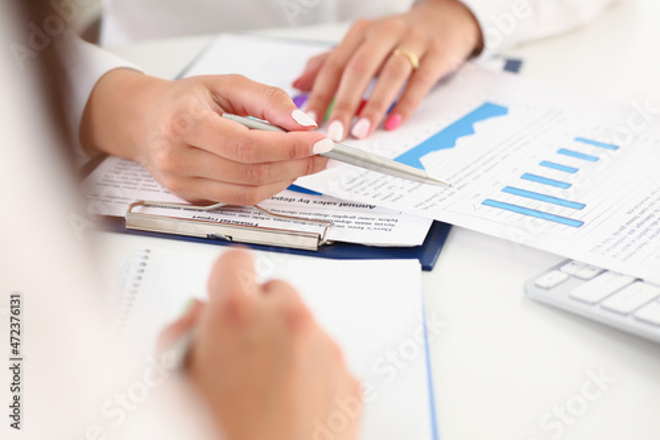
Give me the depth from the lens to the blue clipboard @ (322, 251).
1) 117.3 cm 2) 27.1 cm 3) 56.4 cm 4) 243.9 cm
3) 56.4 cm
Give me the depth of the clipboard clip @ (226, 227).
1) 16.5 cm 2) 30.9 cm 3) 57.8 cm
3) 57.8 cm
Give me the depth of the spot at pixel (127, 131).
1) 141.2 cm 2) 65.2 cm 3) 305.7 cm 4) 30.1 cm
2) 65.2 cm
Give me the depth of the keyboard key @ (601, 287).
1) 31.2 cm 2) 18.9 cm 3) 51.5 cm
3) 51.5 cm
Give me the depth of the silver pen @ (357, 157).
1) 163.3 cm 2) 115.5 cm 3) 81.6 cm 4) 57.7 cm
4) 57.7 cm
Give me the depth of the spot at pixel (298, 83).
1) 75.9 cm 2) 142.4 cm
1) 75.9 cm
